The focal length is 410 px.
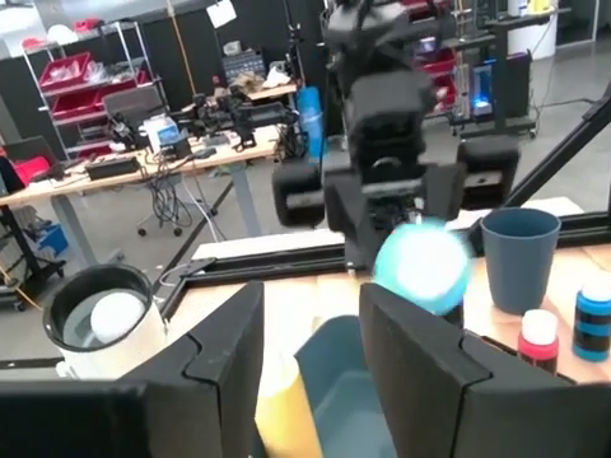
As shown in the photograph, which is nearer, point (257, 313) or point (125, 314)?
point (257, 313)

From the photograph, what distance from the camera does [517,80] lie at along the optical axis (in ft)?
12.025

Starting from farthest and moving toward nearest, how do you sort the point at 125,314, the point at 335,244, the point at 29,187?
the point at 29,187
the point at 335,244
the point at 125,314

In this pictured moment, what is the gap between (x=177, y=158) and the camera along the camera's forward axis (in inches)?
84.17

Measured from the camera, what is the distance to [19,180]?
2258 mm

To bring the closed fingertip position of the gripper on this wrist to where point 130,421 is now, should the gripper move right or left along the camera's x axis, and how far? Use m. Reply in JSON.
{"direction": "left", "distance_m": 0.017}

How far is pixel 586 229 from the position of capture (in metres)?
0.683

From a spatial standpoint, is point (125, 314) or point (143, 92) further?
point (143, 92)

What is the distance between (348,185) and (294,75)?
419.9 cm

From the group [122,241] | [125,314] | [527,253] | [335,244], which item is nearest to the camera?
[125,314]

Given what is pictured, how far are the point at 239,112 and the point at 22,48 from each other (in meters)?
3.800

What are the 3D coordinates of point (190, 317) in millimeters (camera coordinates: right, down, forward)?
(-197, 150, 687)

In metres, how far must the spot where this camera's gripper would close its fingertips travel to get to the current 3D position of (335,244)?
0.683

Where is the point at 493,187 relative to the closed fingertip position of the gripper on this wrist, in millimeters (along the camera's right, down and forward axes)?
(148, -53, 233)

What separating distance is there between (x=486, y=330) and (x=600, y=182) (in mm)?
2767

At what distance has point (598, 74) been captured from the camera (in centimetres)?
480.5

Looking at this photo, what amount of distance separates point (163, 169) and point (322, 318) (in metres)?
1.671

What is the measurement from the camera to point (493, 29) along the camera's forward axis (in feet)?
11.514

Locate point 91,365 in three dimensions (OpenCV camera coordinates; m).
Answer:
(-0.209, 0.133, 0.383)

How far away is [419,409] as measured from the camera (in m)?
0.074

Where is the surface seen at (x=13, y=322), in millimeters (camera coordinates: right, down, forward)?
(-1870, 598, 2482)

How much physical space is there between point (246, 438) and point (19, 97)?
18.537ft

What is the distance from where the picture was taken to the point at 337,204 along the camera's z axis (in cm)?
32.0

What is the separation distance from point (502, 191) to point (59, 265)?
3278 millimetres

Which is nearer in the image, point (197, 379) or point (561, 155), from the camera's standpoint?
point (197, 379)

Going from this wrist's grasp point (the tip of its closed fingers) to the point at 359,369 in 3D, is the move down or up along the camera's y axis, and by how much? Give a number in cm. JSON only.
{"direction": "down", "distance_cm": 14.6}

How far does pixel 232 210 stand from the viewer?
349.6 cm
